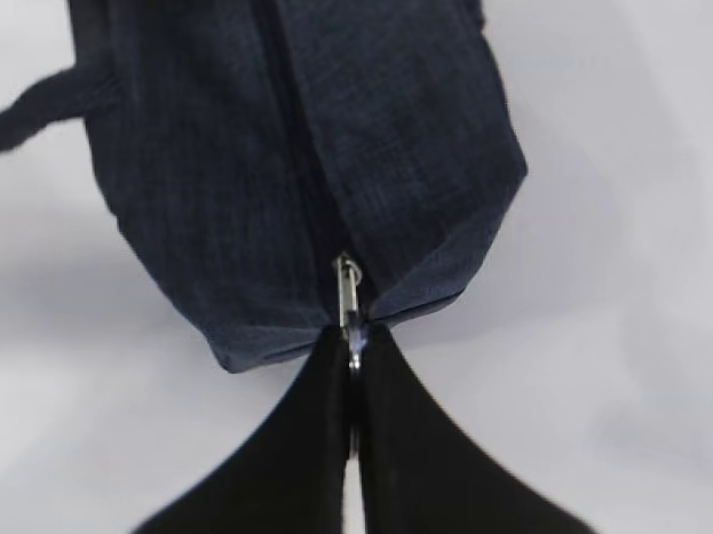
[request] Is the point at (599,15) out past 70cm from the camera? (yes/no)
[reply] no
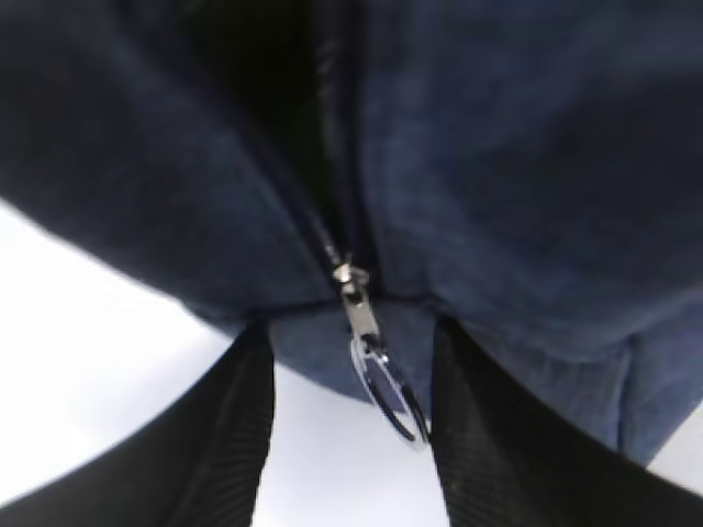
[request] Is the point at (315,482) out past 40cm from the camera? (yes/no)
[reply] no
